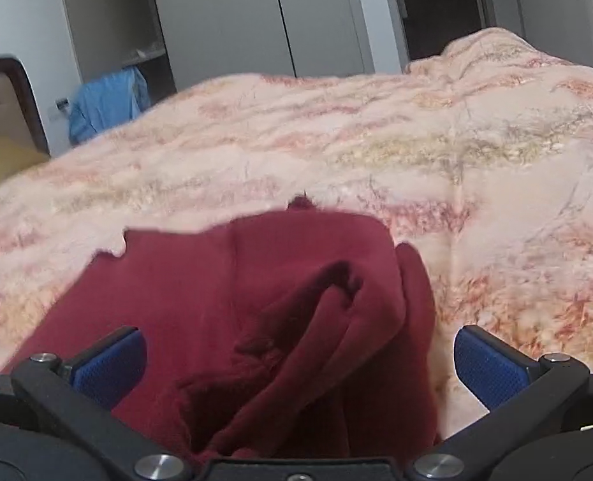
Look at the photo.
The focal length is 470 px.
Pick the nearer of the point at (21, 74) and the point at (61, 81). The point at (21, 74) is closer to the camera.
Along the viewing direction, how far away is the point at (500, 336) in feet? 0.8 feet from the camera.
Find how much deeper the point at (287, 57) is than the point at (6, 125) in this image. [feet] Depth difference is 3.1 feet.
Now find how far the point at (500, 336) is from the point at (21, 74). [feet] About 8.2 feet apart.
